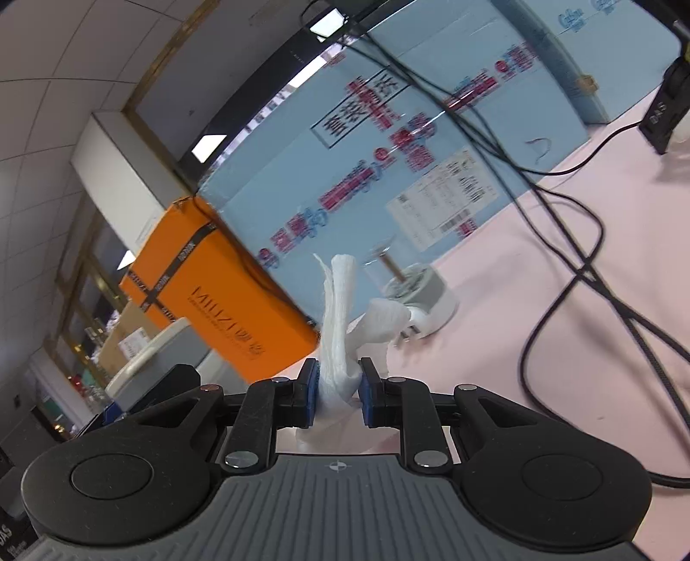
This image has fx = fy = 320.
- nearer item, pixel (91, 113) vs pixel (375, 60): pixel (375, 60)
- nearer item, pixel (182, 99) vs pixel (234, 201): pixel (234, 201)
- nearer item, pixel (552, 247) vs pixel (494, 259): pixel (552, 247)
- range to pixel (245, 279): 0.44m
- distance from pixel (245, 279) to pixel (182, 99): 3.26m
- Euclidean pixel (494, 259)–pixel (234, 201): 0.33m
